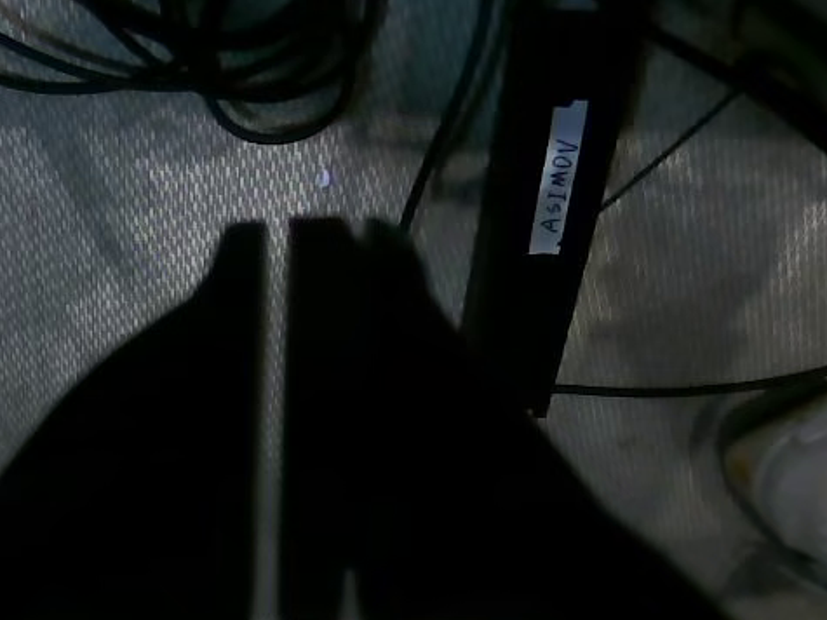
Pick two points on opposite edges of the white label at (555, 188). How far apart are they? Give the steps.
Actual size ≈ 10.1 cm
Edges: (544, 253), (571, 104)
Size in the image = √((571 − 544)² + (253 − 104)²) = 151 px
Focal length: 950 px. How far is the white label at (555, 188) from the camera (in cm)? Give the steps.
Distance = focal length × actual size ÷ size in the image = 950 × 10.1 ÷ 151 = 63.5 cm
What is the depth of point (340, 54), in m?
0.631
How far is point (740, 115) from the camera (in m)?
0.671
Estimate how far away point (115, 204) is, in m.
0.703
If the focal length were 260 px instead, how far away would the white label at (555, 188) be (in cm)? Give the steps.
Distance = focal length × actual size ÷ size in the image = 260 × 10.1 ÷ 151 = 17.4 cm
